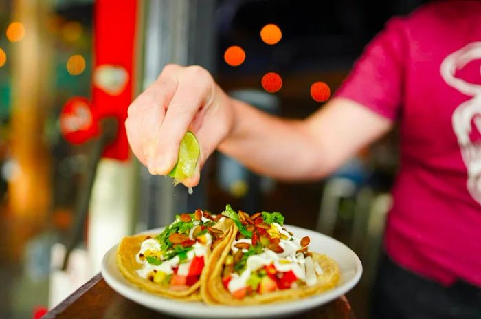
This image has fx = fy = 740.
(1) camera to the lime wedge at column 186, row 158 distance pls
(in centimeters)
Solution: It's roughly 67.3 cm from the lens.
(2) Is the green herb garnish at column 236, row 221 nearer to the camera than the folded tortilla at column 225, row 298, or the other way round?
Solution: The folded tortilla is closer to the camera.
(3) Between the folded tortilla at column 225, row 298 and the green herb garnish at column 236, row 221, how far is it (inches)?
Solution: ~4.3 in
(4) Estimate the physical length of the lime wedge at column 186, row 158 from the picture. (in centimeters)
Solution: I make the lime wedge at column 186, row 158 about 4.7 cm.
